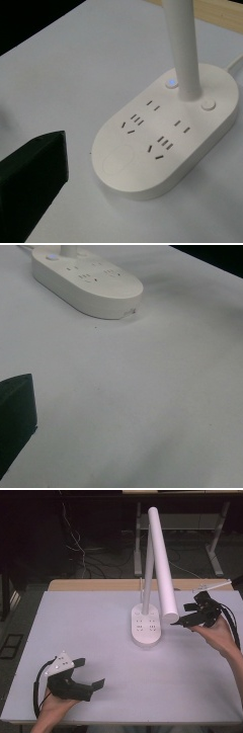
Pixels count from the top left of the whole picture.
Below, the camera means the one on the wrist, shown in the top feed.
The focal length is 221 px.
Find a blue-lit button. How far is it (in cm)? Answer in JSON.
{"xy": [170, 82], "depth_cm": 25.2}
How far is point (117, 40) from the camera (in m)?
0.384
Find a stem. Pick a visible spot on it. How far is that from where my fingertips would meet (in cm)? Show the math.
Where the fingertips would meet: at (166, 138), depth: about 11.2 cm
Stem: at (182, 46), depth: about 18.0 cm
Ahead = object depth - fingertip depth = 18.0 - 11.2 = 6.8 cm
Right of the fingertips: about 1.9 cm
Down from the fingertips: about -7.1 cm
Distance = sqrt(ahead^2 + right^2 + down^2) = sqrt(6.8^2 + 1.9^2 + (-7.1)^2) = 10.0 cm
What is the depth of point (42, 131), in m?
0.308
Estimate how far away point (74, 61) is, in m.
0.383
